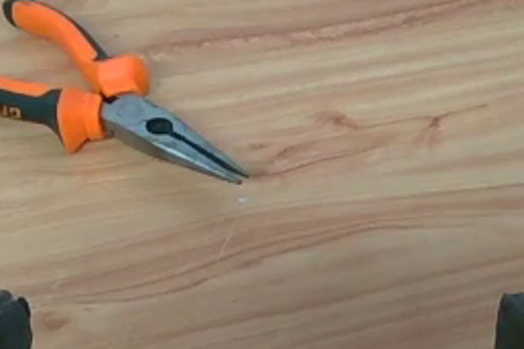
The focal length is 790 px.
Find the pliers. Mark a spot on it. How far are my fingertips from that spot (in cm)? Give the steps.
Where the fingertips would meet: at (230, 312), depth ≈ 14.9 cm
Pliers: at (114, 110), depth ≈ 31.1 cm
Forward = object depth - fingertip depth = 31.1 - 14.9 = 16.2 cm
Right of the fingertips ≈ -5.2 cm
Down from the fingertips ≈ -5.8 cm
Total distance = √(forward² + right² + down²) = √(16.2² + (-5.2)² + (-5.8)²) = 18.0 cm
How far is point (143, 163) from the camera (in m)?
0.316
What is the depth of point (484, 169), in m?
0.310
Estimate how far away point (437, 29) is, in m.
0.368
